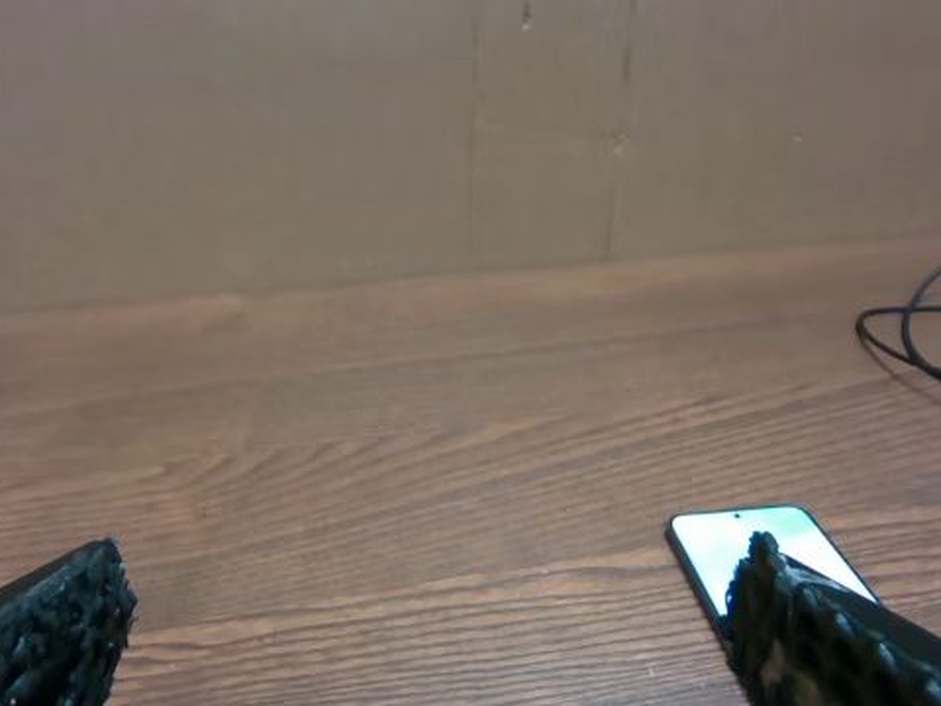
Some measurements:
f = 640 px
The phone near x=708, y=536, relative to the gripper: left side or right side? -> right
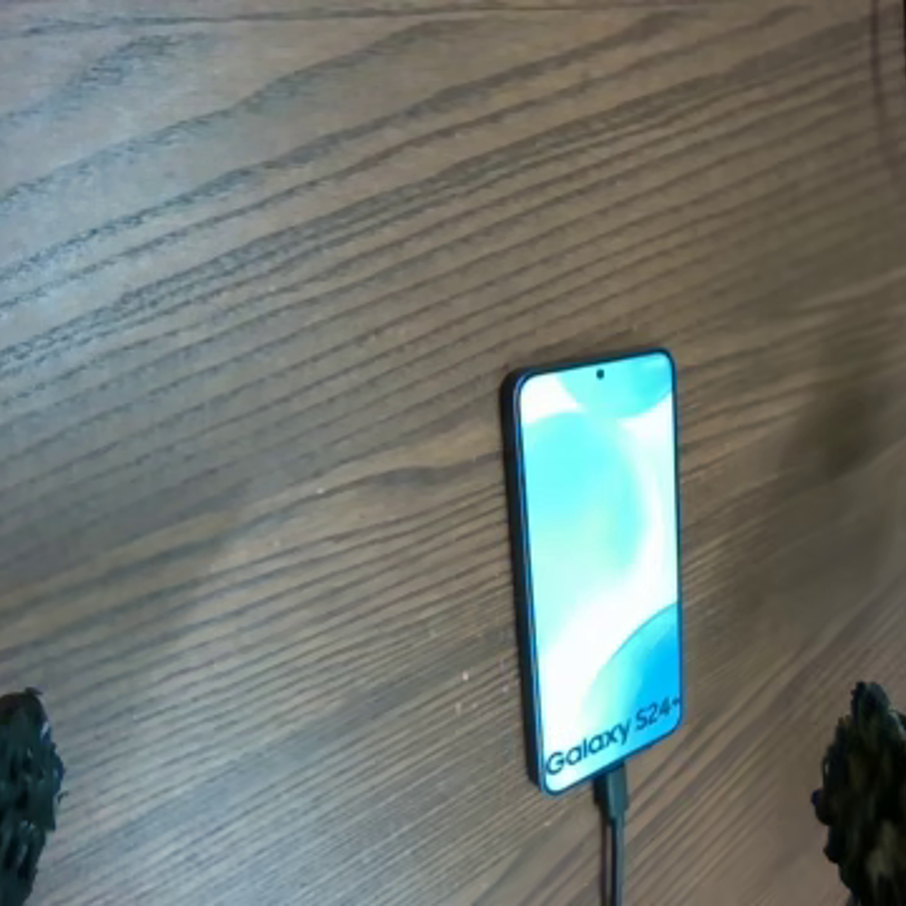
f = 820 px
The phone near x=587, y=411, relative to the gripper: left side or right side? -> right
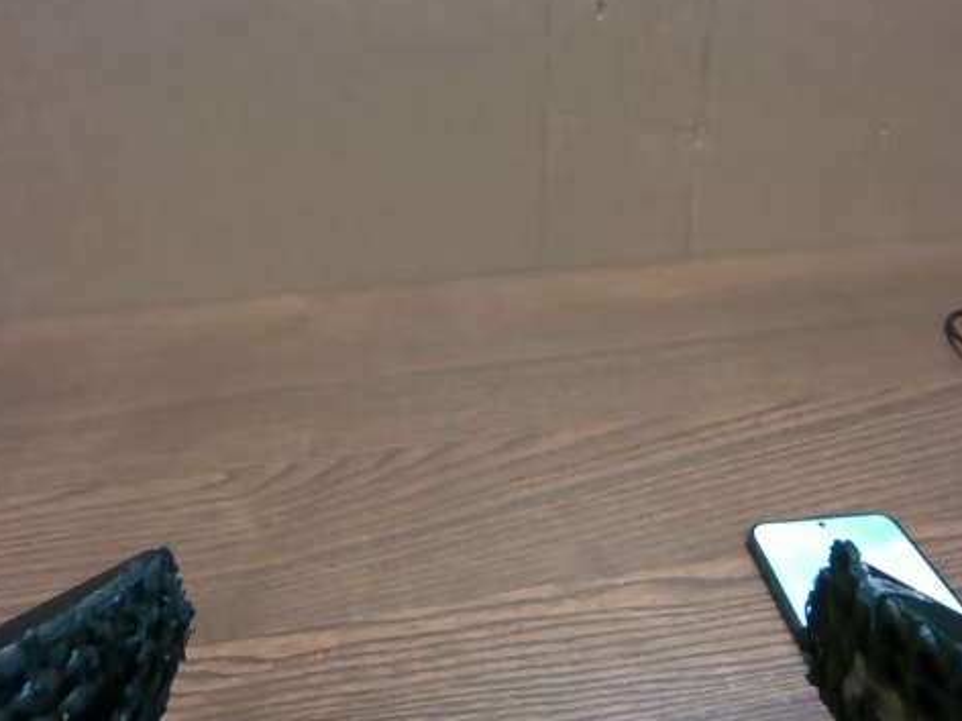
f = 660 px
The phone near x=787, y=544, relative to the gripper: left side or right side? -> right
